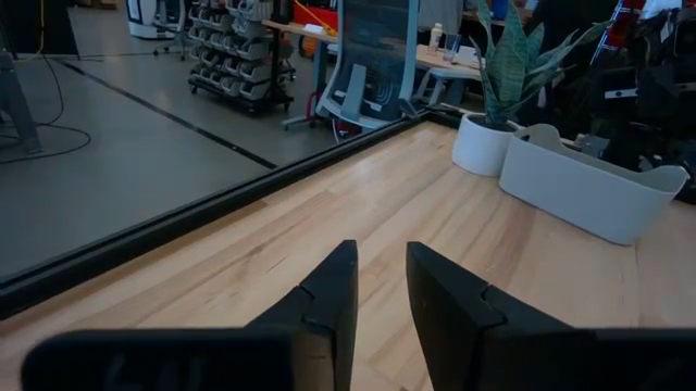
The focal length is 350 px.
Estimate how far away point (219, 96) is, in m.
3.572
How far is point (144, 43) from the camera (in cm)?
494.8
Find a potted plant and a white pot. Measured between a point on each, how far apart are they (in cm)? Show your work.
Potted plant: at (518, 70), depth ~ 49.9 cm
White pot: at (482, 142), depth ~ 54.7 cm
Offset in the image plane ~ 10.3 cm
Depth offset = 54.7 - 49.9 = 4.8 cm
Total distance = sqrt(offset in the image plane**2 + depth offset**2) = sqrt(10.3**2 + 4.8**2) = 11.4 cm
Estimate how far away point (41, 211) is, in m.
1.677
